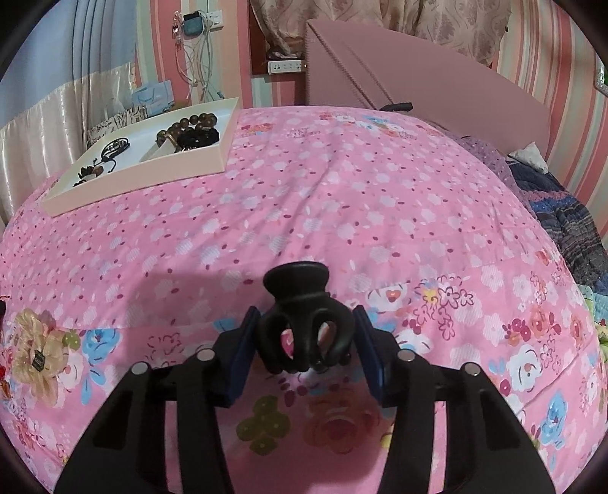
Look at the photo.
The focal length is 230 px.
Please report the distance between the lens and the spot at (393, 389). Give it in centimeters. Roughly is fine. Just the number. 6
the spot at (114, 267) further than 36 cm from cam Nope
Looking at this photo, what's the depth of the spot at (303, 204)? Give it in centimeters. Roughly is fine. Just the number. 19
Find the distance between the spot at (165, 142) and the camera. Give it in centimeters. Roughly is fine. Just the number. 23
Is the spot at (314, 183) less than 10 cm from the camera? Nope
